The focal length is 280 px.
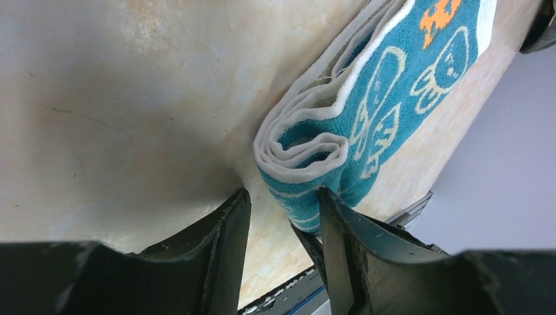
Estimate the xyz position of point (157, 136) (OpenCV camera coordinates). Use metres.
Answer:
(-0.043, -0.007, 0.098)

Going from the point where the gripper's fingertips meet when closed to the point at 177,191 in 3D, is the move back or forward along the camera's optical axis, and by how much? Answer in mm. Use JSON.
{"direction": "back", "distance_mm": 32}

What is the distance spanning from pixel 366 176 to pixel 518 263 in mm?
178

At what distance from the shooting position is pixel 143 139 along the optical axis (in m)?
0.095

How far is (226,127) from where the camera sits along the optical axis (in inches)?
4.66

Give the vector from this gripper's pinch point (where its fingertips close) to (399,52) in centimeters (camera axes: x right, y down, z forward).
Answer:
(6.5, -7.8, 0.8)

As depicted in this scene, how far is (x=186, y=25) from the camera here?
0.281 feet

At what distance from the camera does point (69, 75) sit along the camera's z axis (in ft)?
0.234

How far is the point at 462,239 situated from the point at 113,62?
88.7 centimetres

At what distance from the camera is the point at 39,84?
0.224ft

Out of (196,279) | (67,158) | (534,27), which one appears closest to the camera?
(196,279)

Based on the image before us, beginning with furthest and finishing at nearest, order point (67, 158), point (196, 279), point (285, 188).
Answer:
point (285, 188), point (67, 158), point (196, 279)

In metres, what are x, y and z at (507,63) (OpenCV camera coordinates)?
(0.469, -0.195, 0.583)

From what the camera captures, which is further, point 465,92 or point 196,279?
point 465,92

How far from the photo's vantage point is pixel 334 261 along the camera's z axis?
0.336 ft

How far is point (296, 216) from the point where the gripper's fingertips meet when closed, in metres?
0.019

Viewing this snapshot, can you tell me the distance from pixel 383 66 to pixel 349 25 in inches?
1.16

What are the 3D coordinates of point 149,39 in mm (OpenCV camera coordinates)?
(-38, -34, 80)

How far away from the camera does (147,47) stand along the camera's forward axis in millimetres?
81

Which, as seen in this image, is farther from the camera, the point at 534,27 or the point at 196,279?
the point at 534,27

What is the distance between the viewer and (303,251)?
10.50 inches

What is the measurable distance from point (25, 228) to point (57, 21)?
6.0 centimetres

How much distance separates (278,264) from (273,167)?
14.1 cm

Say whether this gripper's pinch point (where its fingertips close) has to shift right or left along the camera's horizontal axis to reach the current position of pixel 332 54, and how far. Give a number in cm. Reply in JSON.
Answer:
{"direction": "right", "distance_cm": 2.4}

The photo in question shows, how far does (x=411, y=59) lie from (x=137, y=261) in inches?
7.07

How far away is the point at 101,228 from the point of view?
0.330ft

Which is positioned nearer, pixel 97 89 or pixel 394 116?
pixel 97 89
